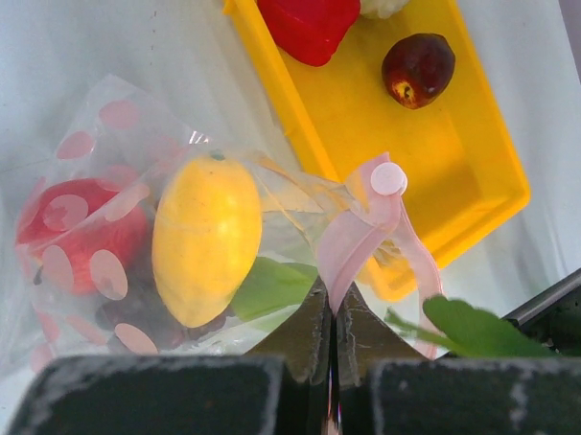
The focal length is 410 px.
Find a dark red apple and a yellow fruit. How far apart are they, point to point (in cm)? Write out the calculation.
Dark red apple: at (418, 67), depth ≈ 42.4 cm
Yellow fruit: at (206, 235), depth ≈ 24.7 cm
Offset in the image plane ≈ 23.4 cm
Depth offset = 42.4 − 24.7 = 17.7 cm
Distance = √(offset in the image plane² + depth offset²) = √(23.4² + 17.7²) = 29.3 cm
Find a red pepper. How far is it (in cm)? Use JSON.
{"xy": [310, 23], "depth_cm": 37.4}
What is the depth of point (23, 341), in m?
0.299
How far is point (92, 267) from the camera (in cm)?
29.0
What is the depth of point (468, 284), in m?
0.515
